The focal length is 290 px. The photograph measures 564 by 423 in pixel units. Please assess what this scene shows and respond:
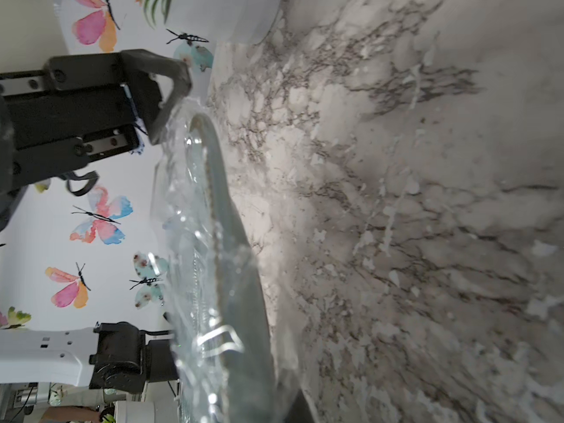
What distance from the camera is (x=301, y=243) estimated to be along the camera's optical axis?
25.0 cm

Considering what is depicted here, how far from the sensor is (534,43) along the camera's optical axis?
13.2 centimetres

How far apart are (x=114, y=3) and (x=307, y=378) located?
26.83 inches

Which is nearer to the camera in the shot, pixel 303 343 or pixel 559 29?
pixel 559 29

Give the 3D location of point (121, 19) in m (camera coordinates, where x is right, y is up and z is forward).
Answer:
(-0.317, 0.352, 0.556)

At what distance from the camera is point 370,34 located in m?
0.21

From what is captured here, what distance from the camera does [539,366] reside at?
0.12 metres

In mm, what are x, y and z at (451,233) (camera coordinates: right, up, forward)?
(79, -10, 149)

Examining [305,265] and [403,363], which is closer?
[403,363]

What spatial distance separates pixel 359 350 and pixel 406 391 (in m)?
0.03

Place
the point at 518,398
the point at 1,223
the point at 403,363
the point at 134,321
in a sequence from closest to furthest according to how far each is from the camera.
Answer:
1. the point at 518,398
2. the point at 403,363
3. the point at 1,223
4. the point at 134,321

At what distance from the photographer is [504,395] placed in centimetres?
12.2

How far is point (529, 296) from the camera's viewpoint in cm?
12.1

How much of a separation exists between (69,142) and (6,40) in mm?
60

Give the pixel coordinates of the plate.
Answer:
(238,317)

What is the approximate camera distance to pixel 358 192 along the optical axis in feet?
0.66

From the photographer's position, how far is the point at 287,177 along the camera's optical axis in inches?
11.21

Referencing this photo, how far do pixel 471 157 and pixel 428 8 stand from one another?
0.286ft
